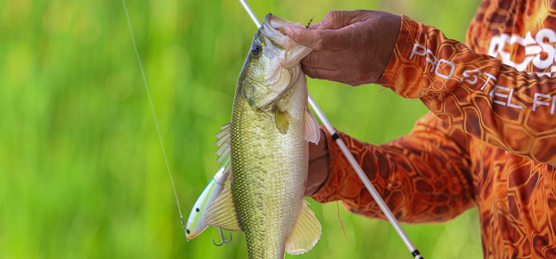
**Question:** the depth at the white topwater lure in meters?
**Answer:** 0.850 meters

